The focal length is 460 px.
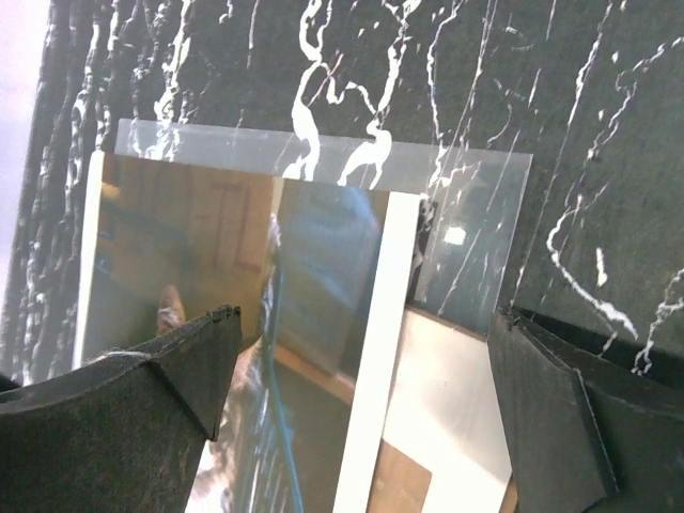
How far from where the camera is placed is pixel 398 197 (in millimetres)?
178

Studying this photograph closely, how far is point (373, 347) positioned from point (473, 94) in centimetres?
10.0

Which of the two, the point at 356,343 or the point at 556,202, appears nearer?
the point at 556,202

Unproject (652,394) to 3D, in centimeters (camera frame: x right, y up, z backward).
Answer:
(5.1, -2.3, -7.0)

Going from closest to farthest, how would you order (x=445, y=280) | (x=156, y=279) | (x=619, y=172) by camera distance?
(x=619, y=172) → (x=445, y=280) → (x=156, y=279)

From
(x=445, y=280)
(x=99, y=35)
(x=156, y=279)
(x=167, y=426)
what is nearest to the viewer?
(x=167, y=426)

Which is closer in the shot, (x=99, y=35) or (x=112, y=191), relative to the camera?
(x=112, y=191)

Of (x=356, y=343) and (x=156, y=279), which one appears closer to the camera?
(x=356, y=343)

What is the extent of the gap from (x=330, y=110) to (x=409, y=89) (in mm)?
42

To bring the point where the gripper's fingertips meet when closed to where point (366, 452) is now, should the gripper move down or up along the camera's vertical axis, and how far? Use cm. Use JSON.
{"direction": "down", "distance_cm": 5.7}

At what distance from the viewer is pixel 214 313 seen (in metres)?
0.135

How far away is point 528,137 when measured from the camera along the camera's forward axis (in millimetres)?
146

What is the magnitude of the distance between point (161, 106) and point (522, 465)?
29.6 centimetres

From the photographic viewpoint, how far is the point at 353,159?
197mm

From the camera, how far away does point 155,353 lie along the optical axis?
4.06 inches

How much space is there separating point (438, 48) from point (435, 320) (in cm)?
10.1

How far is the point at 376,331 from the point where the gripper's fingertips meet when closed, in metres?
0.032

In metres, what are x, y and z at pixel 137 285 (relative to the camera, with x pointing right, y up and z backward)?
(-0.132, -0.019, -0.313)

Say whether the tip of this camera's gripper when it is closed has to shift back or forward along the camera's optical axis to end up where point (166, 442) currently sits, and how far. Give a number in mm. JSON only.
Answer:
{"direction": "back", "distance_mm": 49}

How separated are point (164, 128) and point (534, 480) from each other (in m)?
0.291

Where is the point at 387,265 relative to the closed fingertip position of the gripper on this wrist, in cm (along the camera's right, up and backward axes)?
(1.1, 1.6, -2.8)

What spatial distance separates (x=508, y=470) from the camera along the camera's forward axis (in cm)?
14.0

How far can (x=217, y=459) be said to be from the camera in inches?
9.57

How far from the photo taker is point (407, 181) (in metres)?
0.177

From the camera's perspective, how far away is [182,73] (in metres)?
0.297

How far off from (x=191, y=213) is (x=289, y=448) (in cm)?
14.2

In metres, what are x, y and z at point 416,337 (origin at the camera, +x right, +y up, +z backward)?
(0.027, -0.029, -0.167)
